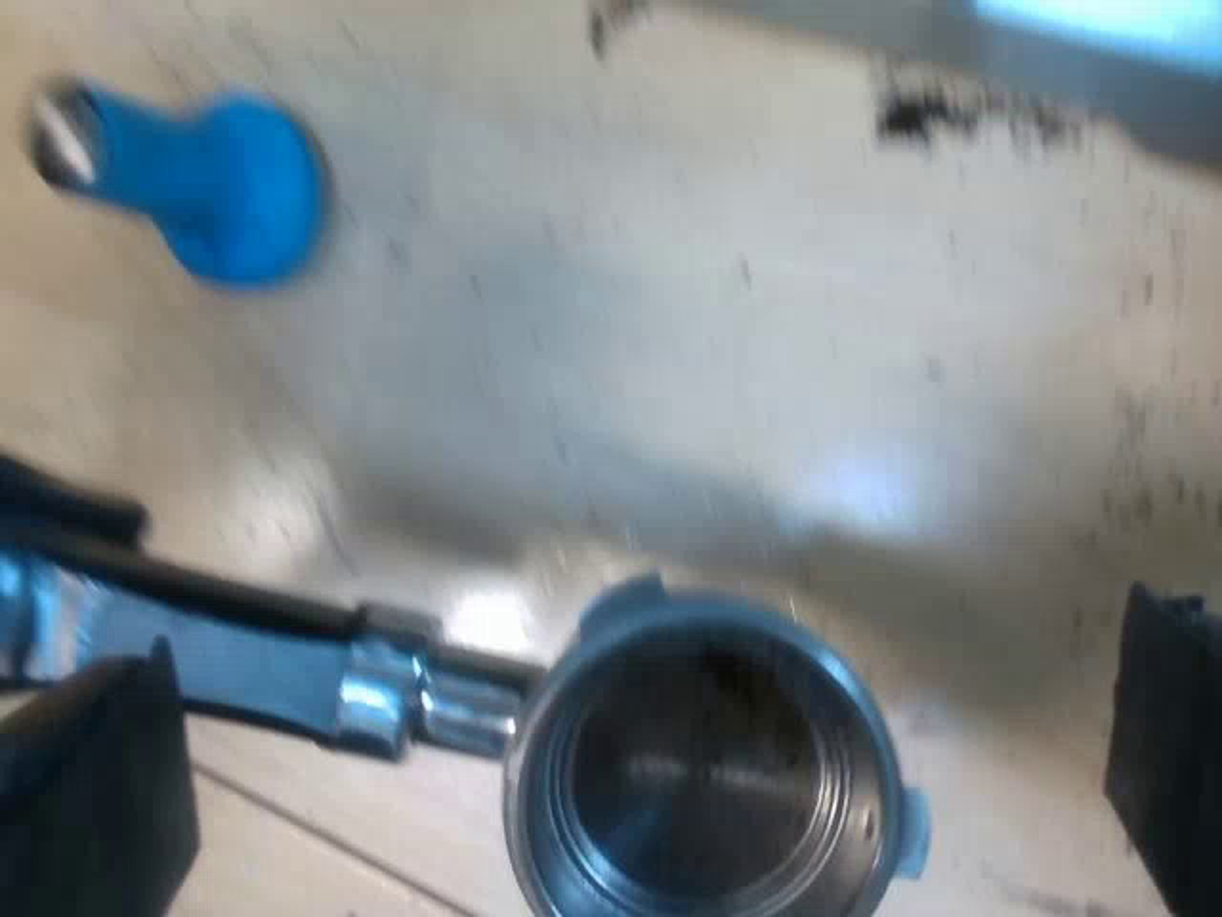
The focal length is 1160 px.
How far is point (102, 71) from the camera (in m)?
0.346
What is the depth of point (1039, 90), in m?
0.275
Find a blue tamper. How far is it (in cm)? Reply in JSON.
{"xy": [231, 180], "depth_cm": 30.7}
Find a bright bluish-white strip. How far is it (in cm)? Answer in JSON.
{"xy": [1087, 31], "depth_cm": 27.1}
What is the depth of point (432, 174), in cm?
31.8
